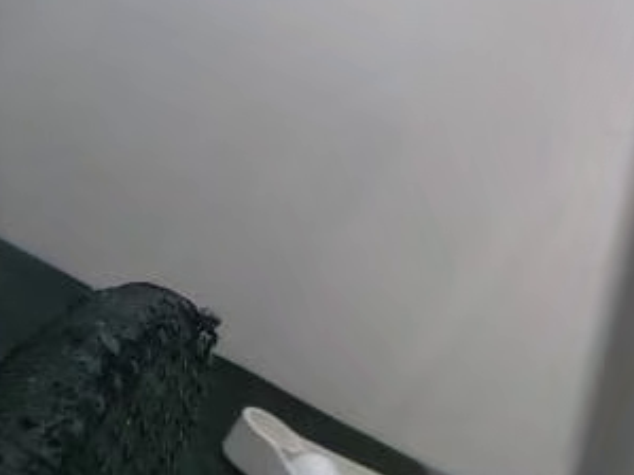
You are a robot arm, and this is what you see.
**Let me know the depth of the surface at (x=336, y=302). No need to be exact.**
about 36 in

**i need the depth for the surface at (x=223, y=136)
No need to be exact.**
about 32 in

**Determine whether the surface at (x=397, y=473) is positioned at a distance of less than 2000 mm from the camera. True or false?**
true

